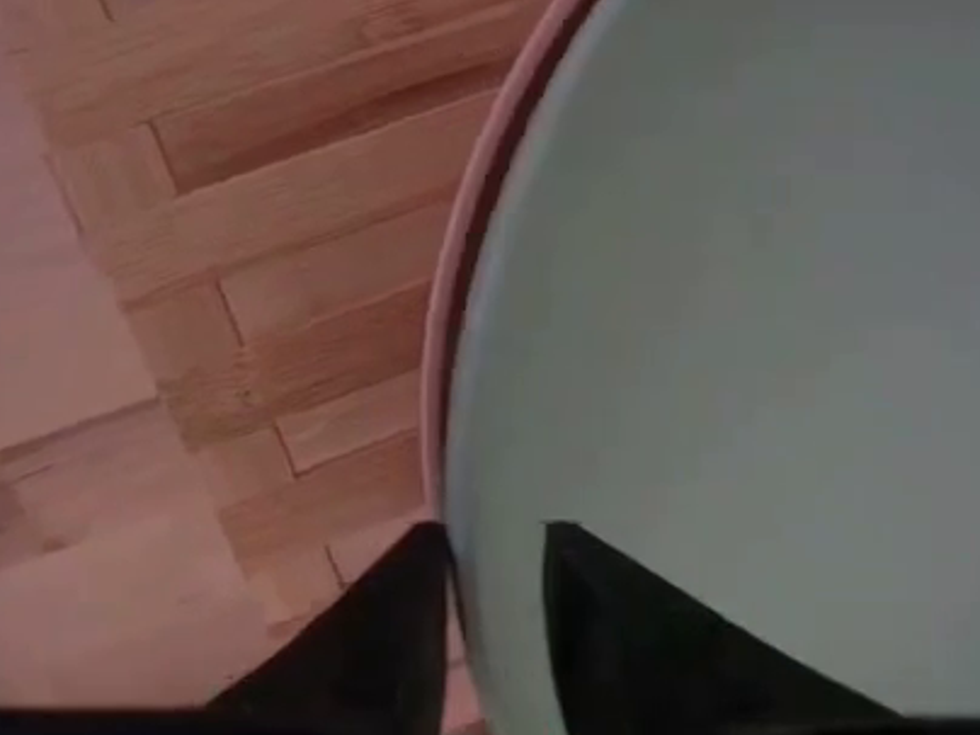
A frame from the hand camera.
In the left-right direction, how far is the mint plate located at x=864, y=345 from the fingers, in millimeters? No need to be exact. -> For the fingers to line up with the mint plate located at x=864, y=345, the hand should shift 70 millimetres to the right.
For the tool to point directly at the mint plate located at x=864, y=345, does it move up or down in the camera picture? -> Judging by the wrist camera, the tool tip reaches alignment with the mint plate located at x=864, y=345 by moving up.
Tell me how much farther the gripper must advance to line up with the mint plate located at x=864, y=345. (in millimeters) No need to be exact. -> Measured along the approach axis, the fingertips are short of the mint plate located at x=864, y=345 by 46 millimetres.
